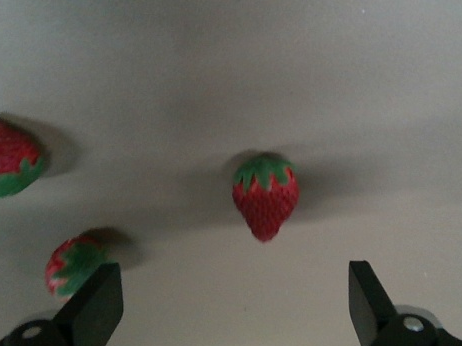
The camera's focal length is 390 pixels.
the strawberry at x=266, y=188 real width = 0.030 metres
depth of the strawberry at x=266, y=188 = 0.179 metres
